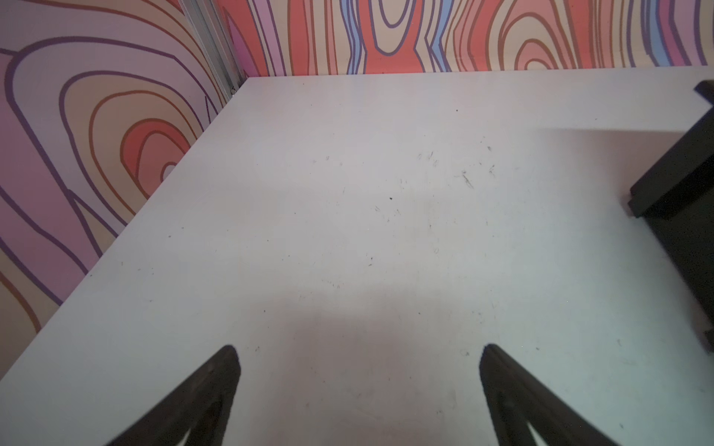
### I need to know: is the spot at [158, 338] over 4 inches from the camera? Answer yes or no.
yes

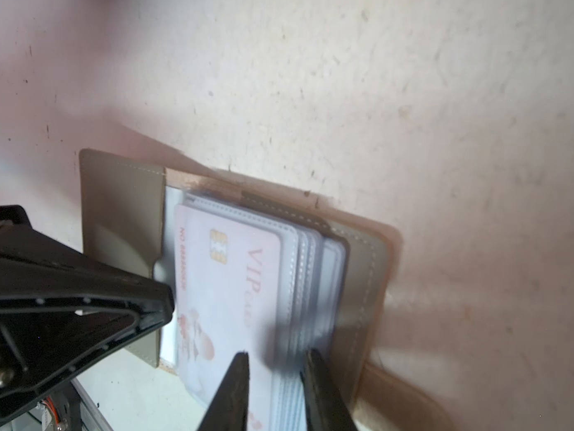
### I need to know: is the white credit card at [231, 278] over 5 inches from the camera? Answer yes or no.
no

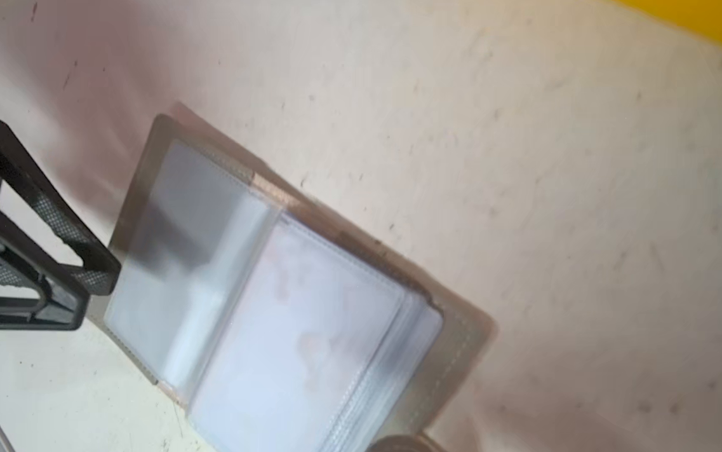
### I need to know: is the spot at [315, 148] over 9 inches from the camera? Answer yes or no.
no

